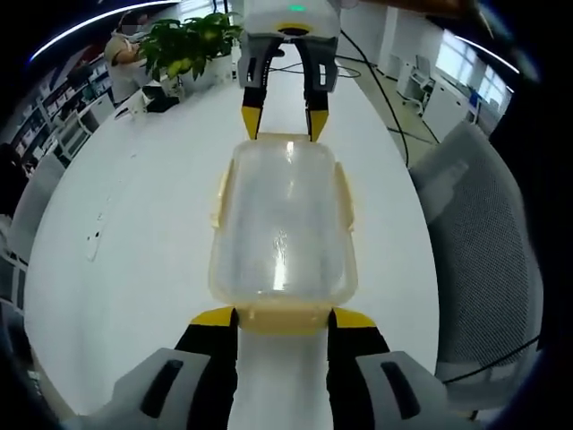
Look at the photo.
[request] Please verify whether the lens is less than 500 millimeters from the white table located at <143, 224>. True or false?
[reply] true
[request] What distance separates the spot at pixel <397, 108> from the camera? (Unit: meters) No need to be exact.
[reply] The depth is 2.11 meters.
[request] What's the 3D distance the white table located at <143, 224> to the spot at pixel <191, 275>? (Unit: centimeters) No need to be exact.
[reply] Roughly 13 centimeters.
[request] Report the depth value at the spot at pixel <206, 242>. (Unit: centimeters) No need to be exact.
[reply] Roughly 23 centimeters.
